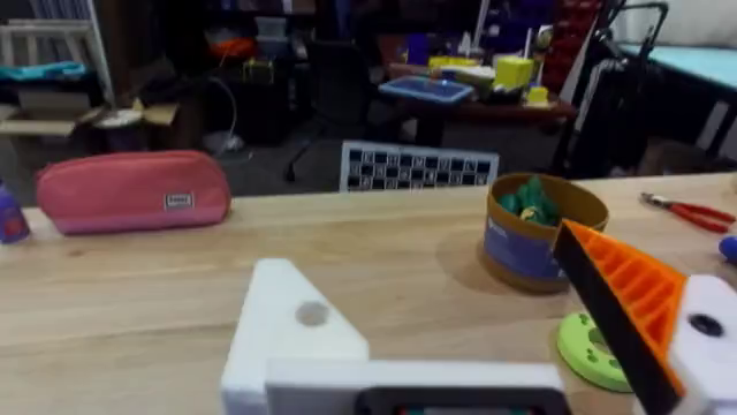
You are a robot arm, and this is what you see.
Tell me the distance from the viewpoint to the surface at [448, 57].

212.1 cm

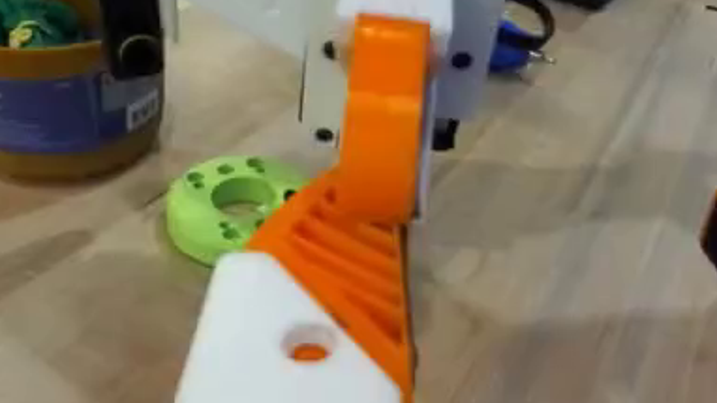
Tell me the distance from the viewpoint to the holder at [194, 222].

39.0 cm

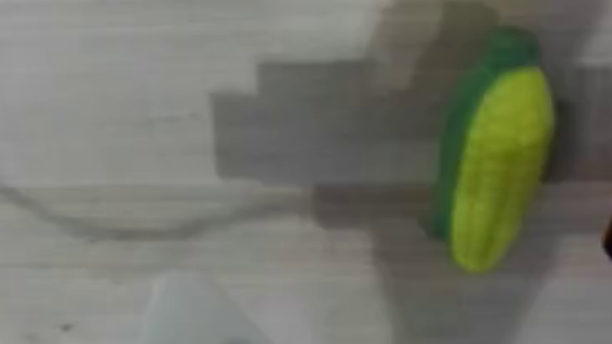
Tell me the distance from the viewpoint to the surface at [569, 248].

24.0 cm

